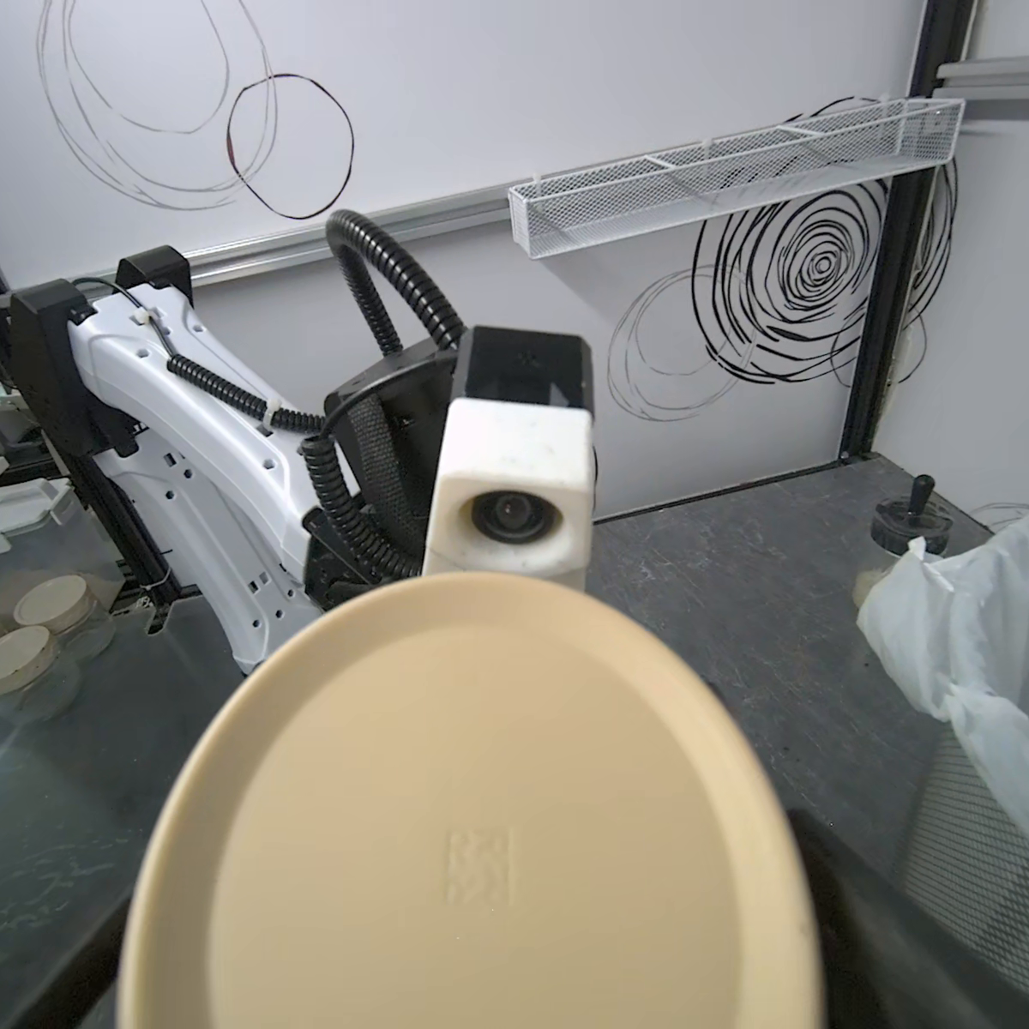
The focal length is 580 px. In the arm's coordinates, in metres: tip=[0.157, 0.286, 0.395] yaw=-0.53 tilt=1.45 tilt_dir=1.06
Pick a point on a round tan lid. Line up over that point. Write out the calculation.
Round tan lid: at (470, 830)
Spot straight below the gripper: below the image
Gap right in the image ≈ 0.000 m
Gap up in the image ≈ -0.013 m, after correcting for the viewing angle (in raw pixels, the point is above the landing spot)
Image right, in the arm's axes = (cos(yaw), sin(yaw)) = (cos(-0.53), sin(-0.53)) = (0.863, -0.506)
Image up, in the arm's axes = (-sin(yaw), cos(yaw)) = (0.506, 0.863)
Move = gap right · image right + gap up · image up = 0.000 · (0.863, -0.506) + (-0.013) · (0.506, 0.863) = (-0.007, -0.011) m
Target = tip + move = (0.157, 0.286) + (-0.007, -0.011) = (0.150, 0.275) m
Length of the move = √((-0.007)² + (-0.011)²) = 0.013 m
Lined up to begin with (within 0.02 m)? 0.013 < 0.02, so yes
